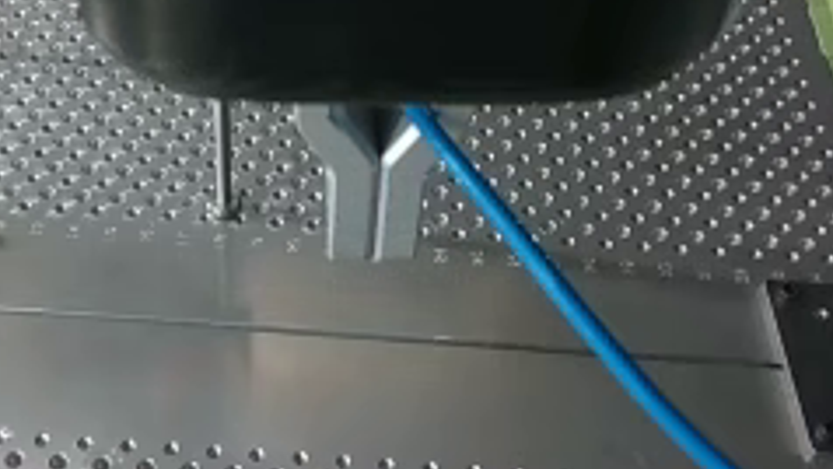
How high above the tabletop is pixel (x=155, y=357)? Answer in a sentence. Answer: Its height is 0.0 inches.
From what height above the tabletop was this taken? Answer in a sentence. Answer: The camera is at 18.3 inches.
